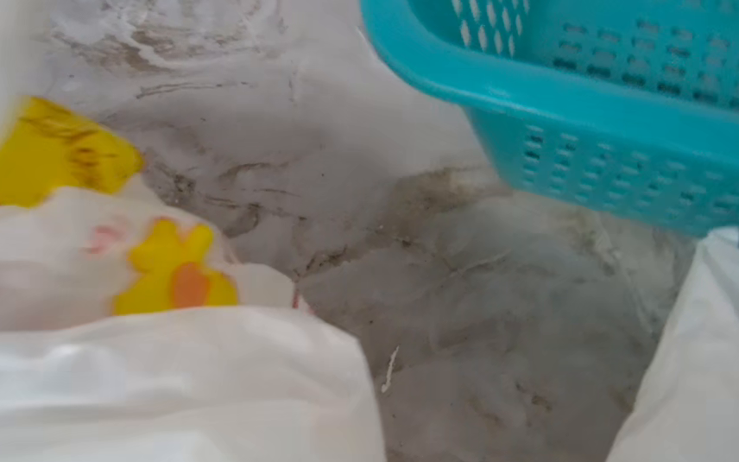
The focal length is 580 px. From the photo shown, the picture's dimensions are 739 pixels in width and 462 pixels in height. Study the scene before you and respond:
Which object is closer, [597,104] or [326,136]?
[597,104]

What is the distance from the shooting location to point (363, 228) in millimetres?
252

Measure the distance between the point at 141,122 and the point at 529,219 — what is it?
0.605 ft

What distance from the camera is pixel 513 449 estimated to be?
20.6cm

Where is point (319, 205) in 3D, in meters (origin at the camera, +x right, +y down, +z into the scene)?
(-0.020, -0.008, 0.260)

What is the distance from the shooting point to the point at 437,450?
21.1cm

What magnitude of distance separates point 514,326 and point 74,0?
0.882 ft

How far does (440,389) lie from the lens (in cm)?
22.0

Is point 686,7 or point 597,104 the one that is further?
point 686,7

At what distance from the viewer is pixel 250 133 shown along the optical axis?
0.918 feet

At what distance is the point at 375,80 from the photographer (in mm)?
279

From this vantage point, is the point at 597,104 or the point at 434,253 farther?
the point at 434,253

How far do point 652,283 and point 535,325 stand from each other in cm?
4.9

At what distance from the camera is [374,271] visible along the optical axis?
9.59 inches

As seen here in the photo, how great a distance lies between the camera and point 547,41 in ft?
0.873

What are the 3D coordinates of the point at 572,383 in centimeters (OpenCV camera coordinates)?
(7.9, 5.5, 21.2)

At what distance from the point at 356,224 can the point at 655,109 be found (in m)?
0.140

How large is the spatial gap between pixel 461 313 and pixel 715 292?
117 millimetres

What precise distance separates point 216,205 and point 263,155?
0.030 meters

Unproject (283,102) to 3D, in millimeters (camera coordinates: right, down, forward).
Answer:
(-38, -52, 283)

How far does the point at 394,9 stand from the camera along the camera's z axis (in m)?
0.159
